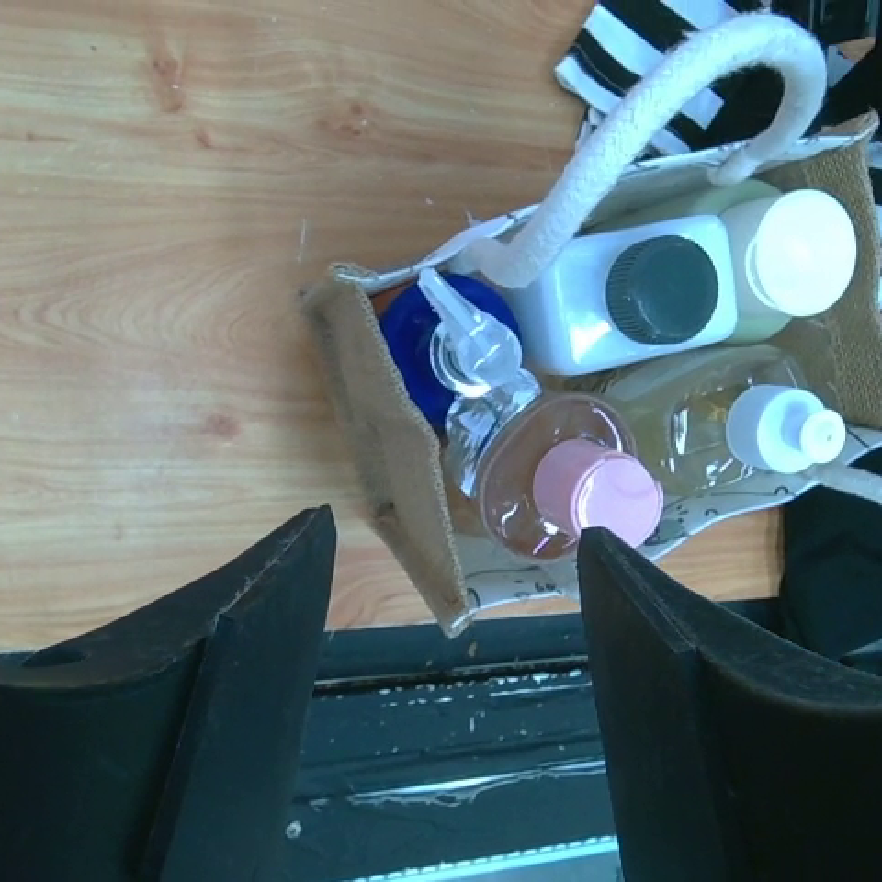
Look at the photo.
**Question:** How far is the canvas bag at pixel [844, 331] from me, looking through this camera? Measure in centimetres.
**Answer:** 30.4 centimetres.

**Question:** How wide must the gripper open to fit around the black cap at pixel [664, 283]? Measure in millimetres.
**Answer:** 37 millimetres.

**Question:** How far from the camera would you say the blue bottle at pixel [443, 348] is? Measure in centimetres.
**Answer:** 23.2 centimetres.

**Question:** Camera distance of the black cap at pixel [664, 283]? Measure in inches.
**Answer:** 9.0 inches.

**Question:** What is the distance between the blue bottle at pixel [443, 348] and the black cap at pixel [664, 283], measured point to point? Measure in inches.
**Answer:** 2.9 inches.

